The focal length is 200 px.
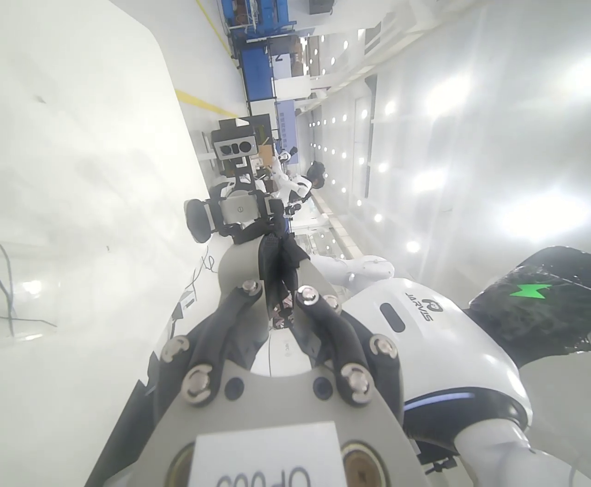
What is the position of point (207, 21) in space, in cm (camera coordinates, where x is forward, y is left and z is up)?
(324.3, 121.6, 346.8)

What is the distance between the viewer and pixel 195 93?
245.0cm

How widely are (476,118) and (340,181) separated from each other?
3933 millimetres

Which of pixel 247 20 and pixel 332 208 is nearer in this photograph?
pixel 247 20

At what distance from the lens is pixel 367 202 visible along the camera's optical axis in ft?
19.34

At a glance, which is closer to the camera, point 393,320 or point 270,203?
point 270,203

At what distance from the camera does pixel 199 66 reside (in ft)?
8.77

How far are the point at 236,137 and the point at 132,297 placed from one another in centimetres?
33.4

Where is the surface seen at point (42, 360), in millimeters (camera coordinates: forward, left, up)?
(231, 272, -134)

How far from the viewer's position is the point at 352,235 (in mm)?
6227

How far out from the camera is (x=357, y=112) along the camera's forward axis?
5.84 metres

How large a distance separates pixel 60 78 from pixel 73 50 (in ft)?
0.23

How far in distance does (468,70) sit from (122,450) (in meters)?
5.12

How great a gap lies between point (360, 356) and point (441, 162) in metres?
4.79

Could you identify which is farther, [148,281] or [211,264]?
[211,264]

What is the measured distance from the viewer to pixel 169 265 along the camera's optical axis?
49.7cm

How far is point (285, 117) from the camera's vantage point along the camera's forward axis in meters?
5.91

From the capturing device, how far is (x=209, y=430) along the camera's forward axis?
0.05 m

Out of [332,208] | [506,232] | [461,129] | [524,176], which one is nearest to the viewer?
[524,176]

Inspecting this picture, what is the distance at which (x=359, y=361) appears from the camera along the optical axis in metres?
0.07

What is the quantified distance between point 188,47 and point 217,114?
0.83 meters

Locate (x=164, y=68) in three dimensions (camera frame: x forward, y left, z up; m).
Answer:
(0.603, 0.350, 0.506)

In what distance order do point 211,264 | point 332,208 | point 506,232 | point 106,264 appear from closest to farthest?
point 106,264, point 211,264, point 506,232, point 332,208
